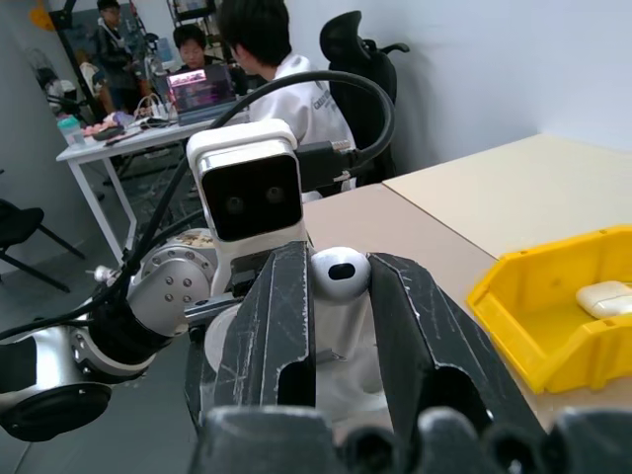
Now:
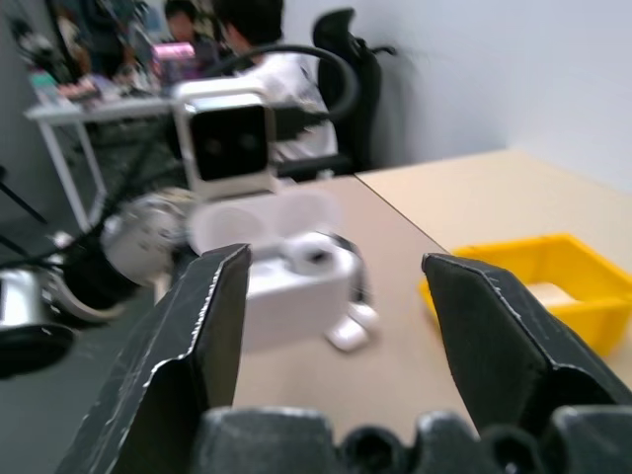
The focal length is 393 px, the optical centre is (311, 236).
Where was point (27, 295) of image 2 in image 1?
[59, 354]
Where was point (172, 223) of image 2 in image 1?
[196, 272]
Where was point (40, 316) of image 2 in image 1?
[73, 376]
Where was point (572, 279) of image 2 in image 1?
out of view
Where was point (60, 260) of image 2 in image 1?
[86, 317]
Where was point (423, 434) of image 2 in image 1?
on the gripper
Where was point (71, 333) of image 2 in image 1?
[108, 388]
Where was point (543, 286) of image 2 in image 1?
[607, 286]
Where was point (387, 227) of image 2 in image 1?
[422, 234]
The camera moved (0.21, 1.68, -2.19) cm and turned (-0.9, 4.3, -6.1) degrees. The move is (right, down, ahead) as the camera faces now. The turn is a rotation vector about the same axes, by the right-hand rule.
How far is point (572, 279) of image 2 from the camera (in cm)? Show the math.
Same point in image 1: out of view, so can't triangulate
Estimated depth: about 41.2 cm
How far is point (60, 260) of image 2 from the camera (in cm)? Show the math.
Same point in image 1: (86, 317)
Lens distortion: small
Without the rotation = (86, 317) rotated by (0.9, -4.3, 6.1) degrees = (38, 287)
Disparity in y = 287 - 260 = 27 px
Pixels from centre = 287 - 236 = 51 px
Depth = (focal length * move down - pixels from centre * move ahead) / disparity = (393 * 1.68 - 51 * (-2.19)) / 27 = (660.24 - (-111.69)) / 27 = 771.93 / 27 = 28.6 cm
